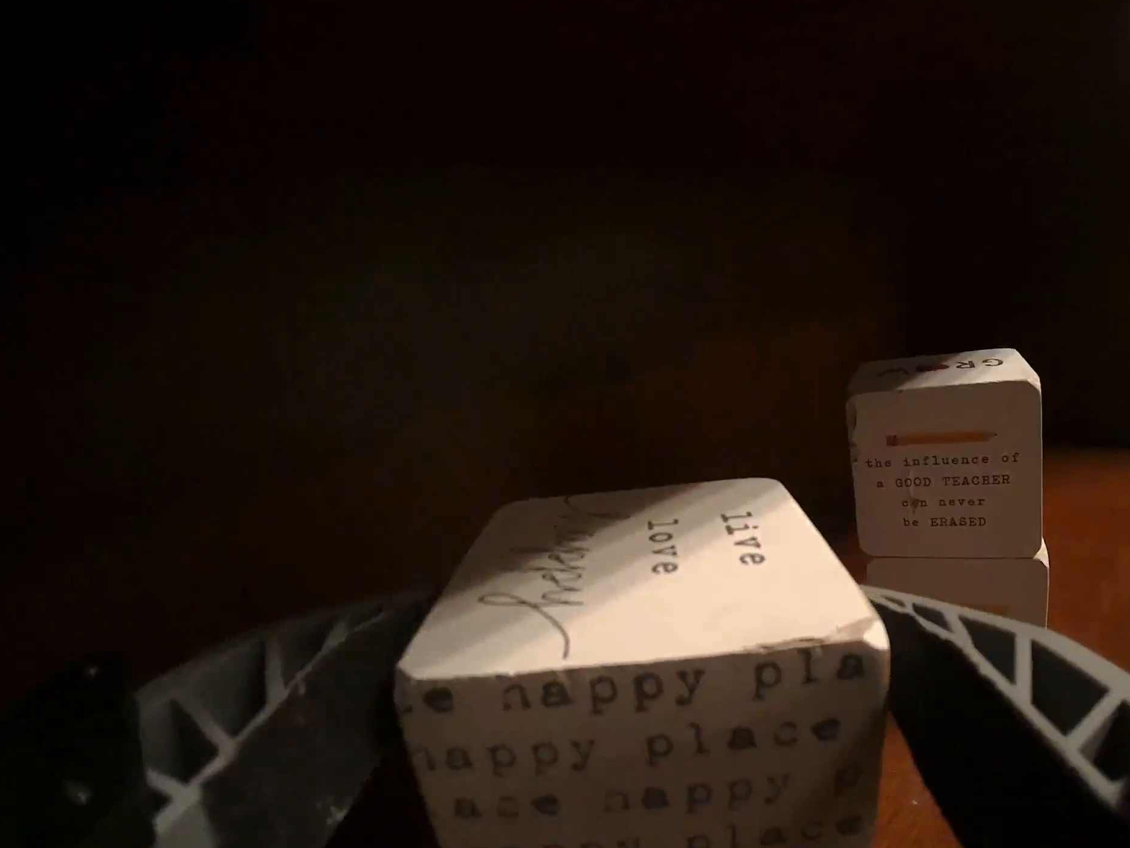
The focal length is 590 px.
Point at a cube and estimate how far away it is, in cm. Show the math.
Position in the image: (640, 685)
Edges: (410, 754), (884, 708)
Size in the image = √((884 − 410)² + (754 − 708)²) = 476 px
True size ≈ 6.6 cm
Depth = focal length × true size / size in the image = 590 × 6.6 / 476 = 8.2 cm
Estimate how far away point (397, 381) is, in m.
0.268
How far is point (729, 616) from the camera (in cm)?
8.3
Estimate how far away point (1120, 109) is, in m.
0.373
